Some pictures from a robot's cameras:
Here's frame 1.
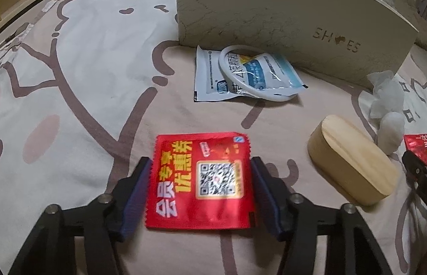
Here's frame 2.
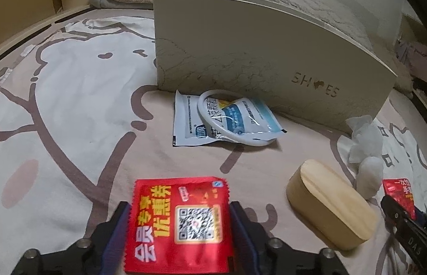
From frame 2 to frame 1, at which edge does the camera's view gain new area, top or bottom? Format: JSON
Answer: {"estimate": "bottom"}
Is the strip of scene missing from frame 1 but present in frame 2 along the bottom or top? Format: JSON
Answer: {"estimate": "top"}
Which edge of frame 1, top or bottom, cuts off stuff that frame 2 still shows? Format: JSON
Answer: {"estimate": "top"}
